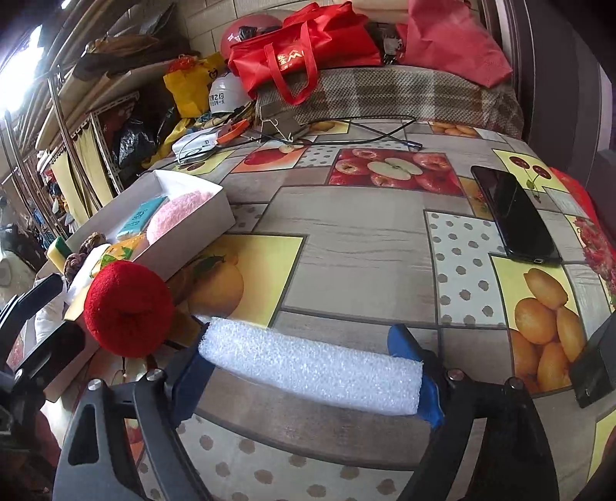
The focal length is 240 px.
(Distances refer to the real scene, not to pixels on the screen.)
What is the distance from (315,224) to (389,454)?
182 millimetres

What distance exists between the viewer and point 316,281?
16.5 centimetres

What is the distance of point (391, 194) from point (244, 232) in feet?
0.495

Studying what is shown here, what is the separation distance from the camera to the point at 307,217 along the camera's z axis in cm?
21.8

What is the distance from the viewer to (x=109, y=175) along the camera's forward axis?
753 mm

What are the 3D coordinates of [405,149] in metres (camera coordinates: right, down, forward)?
(0.148, -0.165, 0.301)

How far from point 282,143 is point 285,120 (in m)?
0.048

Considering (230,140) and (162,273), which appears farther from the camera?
(230,140)

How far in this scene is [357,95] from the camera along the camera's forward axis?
475 mm

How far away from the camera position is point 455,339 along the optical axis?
0.383 ft

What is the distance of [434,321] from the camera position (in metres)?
0.129

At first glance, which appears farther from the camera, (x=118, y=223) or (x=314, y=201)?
(x=118, y=223)

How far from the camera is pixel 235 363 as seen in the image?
81 mm

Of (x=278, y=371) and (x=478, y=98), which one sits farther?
(x=478, y=98)

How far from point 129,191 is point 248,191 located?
23.2cm

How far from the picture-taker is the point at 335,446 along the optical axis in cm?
9.1

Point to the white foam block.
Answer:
(312, 366)

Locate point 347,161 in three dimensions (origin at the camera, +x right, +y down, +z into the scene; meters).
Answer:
(0.056, -0.132, 0.292)
